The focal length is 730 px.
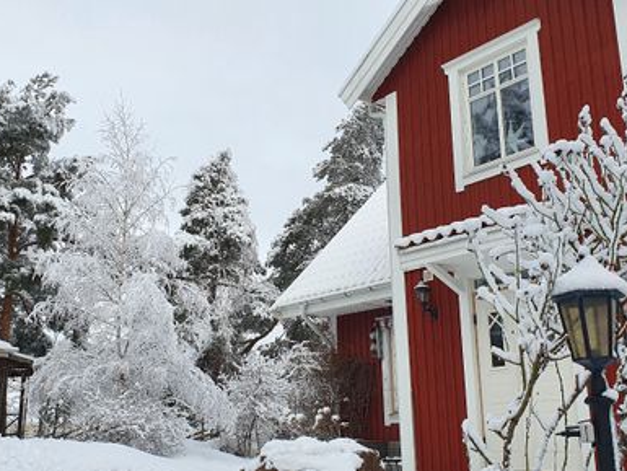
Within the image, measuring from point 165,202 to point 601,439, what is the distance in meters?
14.2

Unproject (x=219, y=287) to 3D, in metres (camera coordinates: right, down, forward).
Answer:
(-2.83, 1.56, 21.70)

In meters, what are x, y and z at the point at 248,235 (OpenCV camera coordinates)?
(-2.00, 0.00, 22.29)

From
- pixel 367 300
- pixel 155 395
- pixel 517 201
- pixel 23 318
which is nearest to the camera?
pixel 517 201

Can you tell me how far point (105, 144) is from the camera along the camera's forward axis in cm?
1655

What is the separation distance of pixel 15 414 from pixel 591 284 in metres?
18.9

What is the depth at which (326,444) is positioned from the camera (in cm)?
653

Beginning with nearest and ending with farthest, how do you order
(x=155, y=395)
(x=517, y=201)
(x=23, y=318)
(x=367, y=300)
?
(x=517, y=201), (x=367, y=300), (x=155, y=395), (x=23, y=318)

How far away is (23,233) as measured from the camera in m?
20.2

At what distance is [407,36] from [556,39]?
1.74m

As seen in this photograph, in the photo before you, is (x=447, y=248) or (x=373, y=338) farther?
(x=373, y=338)

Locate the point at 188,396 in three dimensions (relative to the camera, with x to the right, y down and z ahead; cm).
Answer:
(-263, 338, 1516)

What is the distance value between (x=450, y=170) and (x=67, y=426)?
10.8 metres

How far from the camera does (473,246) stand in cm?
368

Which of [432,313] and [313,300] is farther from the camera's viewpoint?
[313,300]

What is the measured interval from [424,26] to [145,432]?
9663 mm

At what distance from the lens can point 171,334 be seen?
14934 mm

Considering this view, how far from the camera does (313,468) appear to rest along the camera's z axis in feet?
20.3

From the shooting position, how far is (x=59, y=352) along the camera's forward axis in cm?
1536

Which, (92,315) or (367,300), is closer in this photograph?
(367,300)

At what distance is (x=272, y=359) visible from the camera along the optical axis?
2141 centimetres

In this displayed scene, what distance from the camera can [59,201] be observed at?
19424 mm

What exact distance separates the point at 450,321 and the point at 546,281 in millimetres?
3796
